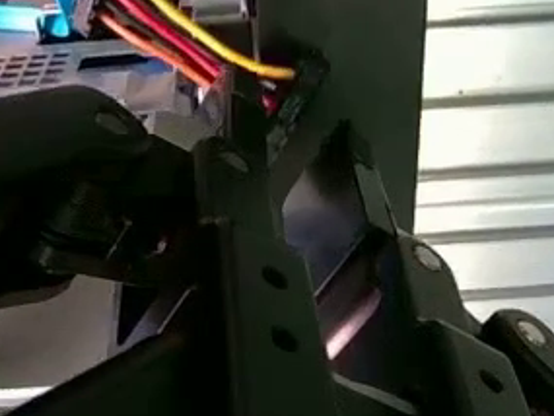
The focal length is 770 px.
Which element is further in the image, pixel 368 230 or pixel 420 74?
pixel 420 74

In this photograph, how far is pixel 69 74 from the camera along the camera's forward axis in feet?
0.708

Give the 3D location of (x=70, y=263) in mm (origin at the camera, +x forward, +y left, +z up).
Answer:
(106, 29, -8)

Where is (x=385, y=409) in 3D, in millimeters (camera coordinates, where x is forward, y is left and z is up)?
(94, -13, -24)

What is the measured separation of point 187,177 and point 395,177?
78mm

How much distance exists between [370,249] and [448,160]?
0.272 m

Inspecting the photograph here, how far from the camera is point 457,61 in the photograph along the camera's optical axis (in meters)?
0.363

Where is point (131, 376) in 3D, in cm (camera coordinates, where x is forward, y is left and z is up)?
(7.9, 1.5, -1.7)

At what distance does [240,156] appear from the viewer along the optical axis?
0.419 ft

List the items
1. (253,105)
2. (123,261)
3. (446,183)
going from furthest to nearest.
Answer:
(446,183), (253,105), (123,261)

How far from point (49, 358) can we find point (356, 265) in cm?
13.8

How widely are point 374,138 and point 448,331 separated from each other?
8.1cm

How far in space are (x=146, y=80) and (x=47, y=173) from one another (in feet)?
0.392

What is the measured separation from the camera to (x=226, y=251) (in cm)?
9.6

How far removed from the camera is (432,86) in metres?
0.369

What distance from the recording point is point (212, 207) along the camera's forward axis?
0.366 feet

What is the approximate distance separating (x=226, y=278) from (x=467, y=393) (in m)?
0.031

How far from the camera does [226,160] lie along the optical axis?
0.406ft

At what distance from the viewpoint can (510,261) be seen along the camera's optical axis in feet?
1.409

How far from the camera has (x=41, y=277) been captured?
10.6 cm

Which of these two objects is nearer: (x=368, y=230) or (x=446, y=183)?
(x=368, y=230)

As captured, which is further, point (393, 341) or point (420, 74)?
point (420, 74)

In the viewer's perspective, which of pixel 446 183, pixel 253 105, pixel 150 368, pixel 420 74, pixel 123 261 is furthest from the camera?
pixel 446 183
